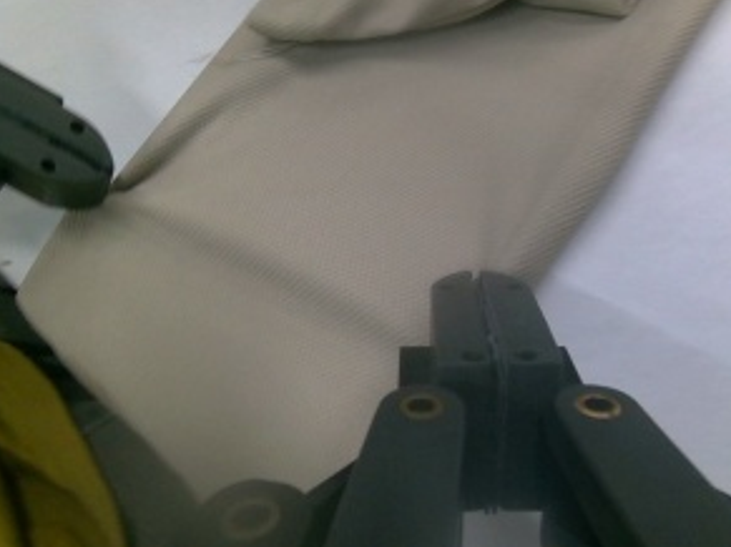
1. Pixel 375,224 is how far from the camera? Round it.
Roughly 0.12 m from the viewpoint.
2. Measure pixel 285,417 to pixel 543,224, straight line. Round it.
It's about 0.06 m.
3. Camera distance of pixel 714,407? Round it.
Roughly 0.09 m from the viewpoint.
4. Distance to pixel 3,36 exceeds distance to pixel 624,201 by how much? Round it.
0.09 m farther.
5. What is the depth value of pixel 679,367? Round it.
Close to 0.10 m.
6. Looking at this photo, what's the depth of pixel 543,224? Round it.
0.10 m.
7. Between pixel 679,367 and pixel 714,407, how far is it? Round it.
Looks like 0.01 m.
8. How much distance separates the camera from pixel 285,417? Round it.
Roughly 0.11 m from the viewpoint.
